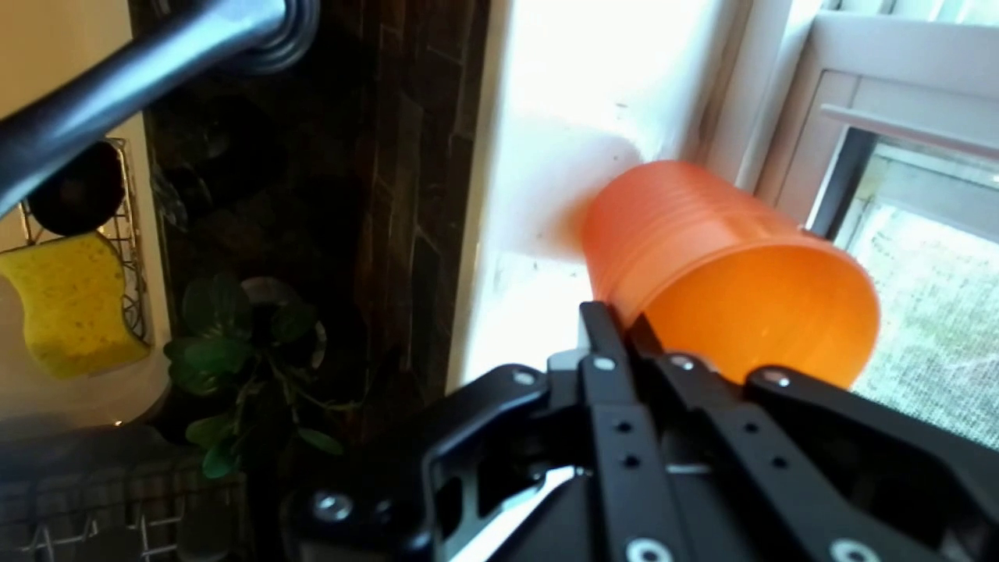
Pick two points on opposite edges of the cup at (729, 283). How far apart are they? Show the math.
Actual span ~ 10.7 cm
Opposite edges: (585, 203), (867, 361)
Span in pixels = sqrt((867 - 585)**2 + (361 - 203)**2) = 323 px
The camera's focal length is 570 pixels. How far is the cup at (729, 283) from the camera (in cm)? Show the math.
Distance = focal length * actual span / span in pixels = 570 * 10.7 / 323 = 18.9 cm
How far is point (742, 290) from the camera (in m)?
0.192
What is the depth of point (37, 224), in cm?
45.6
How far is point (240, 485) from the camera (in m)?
0.503
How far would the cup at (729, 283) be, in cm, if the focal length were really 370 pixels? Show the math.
Distance = focal length * actual span / span in pixels = 370 * 10.7 / 323 = 12.3 cm
